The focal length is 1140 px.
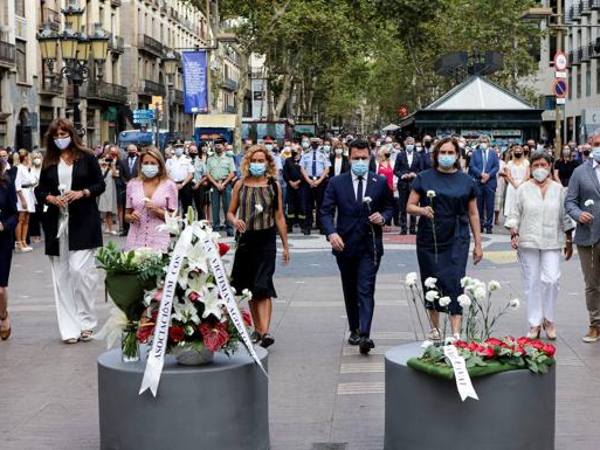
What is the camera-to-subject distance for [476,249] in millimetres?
9620

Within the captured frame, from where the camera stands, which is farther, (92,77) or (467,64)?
(92,77)

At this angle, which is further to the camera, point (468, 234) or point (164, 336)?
point (468, 234)

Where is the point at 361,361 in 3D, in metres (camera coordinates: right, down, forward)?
(0.50, 1.10, 9.20)

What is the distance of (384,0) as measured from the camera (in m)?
49.5

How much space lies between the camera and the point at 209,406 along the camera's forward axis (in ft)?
18.7

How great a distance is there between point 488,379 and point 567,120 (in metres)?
68.1

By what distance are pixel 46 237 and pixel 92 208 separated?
0.49 m

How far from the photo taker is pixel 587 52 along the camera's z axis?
65.9m

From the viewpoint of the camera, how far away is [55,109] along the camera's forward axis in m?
55.4

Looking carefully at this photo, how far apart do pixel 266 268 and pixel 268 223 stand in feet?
1.26

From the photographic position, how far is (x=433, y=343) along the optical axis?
19.4 ft

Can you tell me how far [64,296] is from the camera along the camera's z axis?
33.4ft

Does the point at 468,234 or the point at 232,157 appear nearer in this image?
the point at 468,234

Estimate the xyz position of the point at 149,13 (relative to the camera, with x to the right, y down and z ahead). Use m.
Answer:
(-9.86, -13.84, 74.79)

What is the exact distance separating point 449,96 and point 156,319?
2463cm

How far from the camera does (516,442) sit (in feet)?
18.4

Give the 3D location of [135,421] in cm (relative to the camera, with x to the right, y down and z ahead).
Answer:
(-83, 99, 574)

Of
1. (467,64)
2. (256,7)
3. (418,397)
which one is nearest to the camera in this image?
(418,397)

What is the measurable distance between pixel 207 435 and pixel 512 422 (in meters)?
1.51

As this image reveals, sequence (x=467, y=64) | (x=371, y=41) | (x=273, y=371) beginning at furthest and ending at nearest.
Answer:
1. (x=371, y=41)
2. (x=467, y=64)
3. (x=273, y=371)

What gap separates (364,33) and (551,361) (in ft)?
159

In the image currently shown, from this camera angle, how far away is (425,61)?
2521 inches
